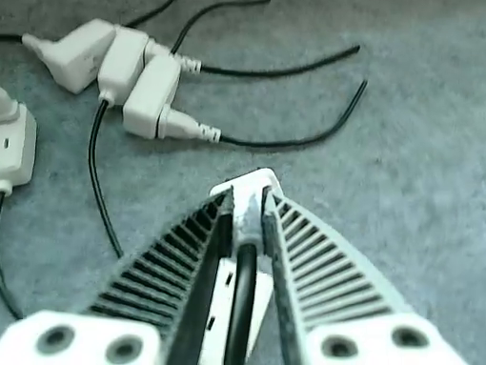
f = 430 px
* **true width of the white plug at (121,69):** 2.3 cm
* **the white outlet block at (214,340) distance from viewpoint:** 20.1 cm
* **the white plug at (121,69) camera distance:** 27.0 cm
